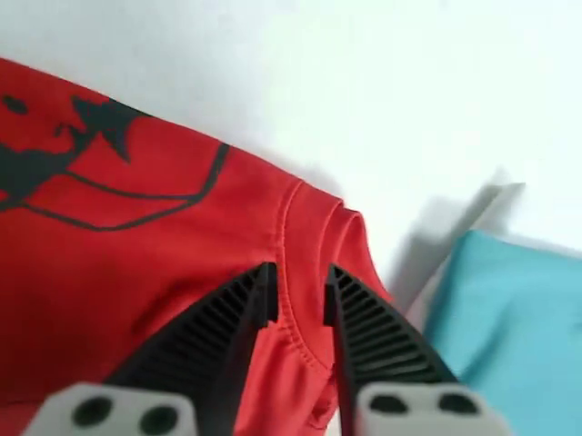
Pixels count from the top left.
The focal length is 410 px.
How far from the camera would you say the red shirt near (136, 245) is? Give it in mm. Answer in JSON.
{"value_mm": 177}
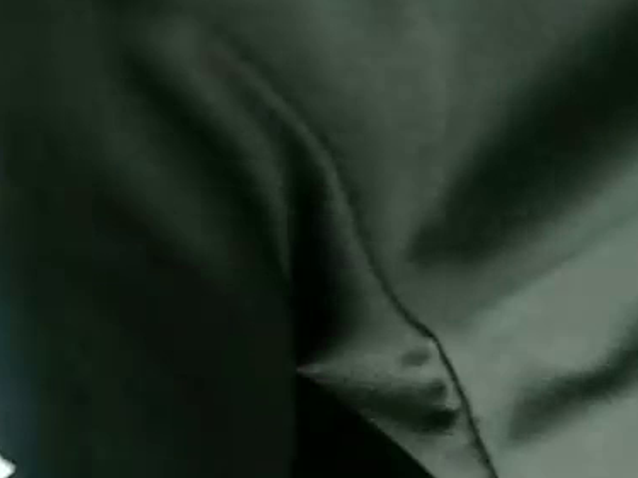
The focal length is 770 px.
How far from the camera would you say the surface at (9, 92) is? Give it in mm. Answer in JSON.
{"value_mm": 104}
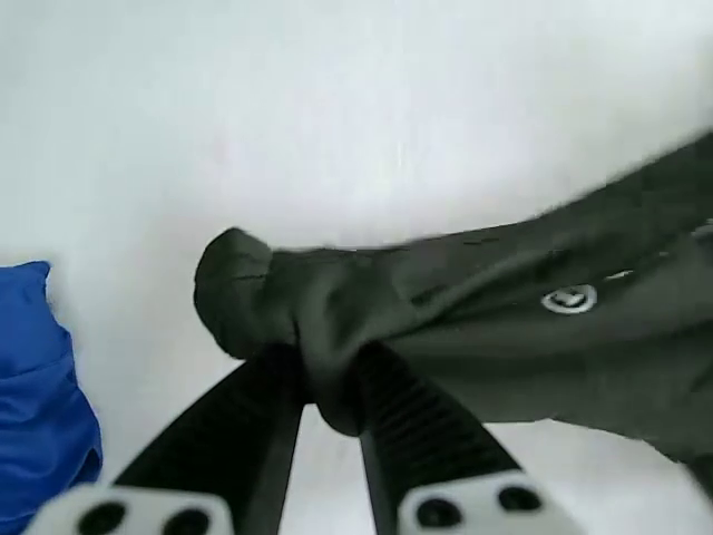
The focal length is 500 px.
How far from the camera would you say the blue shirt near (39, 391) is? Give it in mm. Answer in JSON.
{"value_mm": 265}
